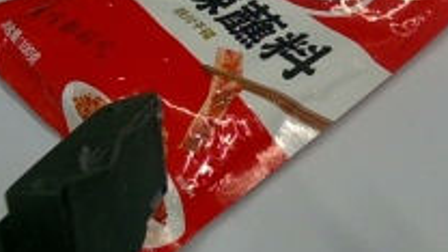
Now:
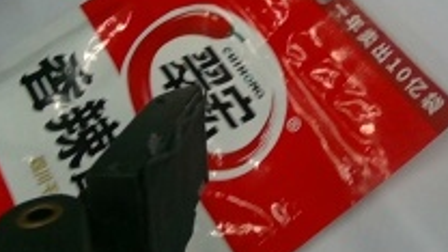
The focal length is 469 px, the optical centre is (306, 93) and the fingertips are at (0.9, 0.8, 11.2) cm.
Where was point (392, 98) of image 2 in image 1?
out of view
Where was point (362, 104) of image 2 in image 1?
out of view
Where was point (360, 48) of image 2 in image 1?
out of view
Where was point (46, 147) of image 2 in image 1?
[184, 2]
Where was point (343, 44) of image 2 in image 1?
out of view
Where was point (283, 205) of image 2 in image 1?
[402, 23]
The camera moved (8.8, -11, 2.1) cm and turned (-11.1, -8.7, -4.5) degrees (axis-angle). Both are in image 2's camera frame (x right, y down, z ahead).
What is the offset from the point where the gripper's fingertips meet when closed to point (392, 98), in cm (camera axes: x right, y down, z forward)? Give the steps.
Same point in image 1: out of view, so can't triangulate
Depth by eye ≈ 18.2 cm
Right of the camera = (x − centre x) × depth / focal length = (392 − 306) × 18.2 / 469 = 3.3 cm
Down from the camera = (y − centre y) × depth / focal length = (98 − 93) × 18.2 / 469 = 0.2 cm
Offset = (right, down, depth) − fingertips = (3.3, 0.2, 18.2) − (0.9, 0.8, 11.2) = (2.4, -0.6, 7.0) cm
Between the fingers? no
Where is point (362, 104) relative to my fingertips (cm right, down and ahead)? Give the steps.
Same point in image 1: out of view, so can't triangulate
Depth by eye ≈ 18.4 cm
Right of the camera = (x − centre x) × depth / focal length = (362 − 306) × 18.4 / 469 = 2.2 cm
Down from the camera = (y − centre y) × depth / focal length = (104 − 93) × 18.4 / 469 = 0.4 cm
Offset = (right, down, depth) − fingertips = (2.2, 0.4, 18.4) − (0.9, 0.8, 11.2) = (1.3, -0.4, 7.2) cm
Between the fingers? no
